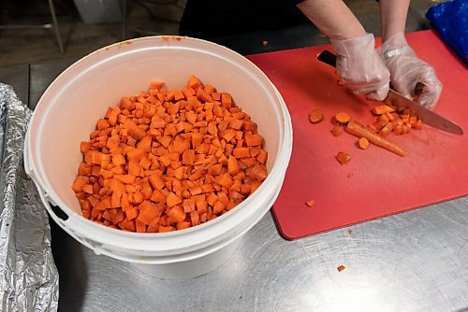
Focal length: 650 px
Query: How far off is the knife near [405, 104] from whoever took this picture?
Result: I'd estimate 1.092 m.
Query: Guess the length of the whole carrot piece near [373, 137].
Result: It comes to about 0.110 m.
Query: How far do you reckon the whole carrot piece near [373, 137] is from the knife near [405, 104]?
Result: Estimated: 0.087 m.
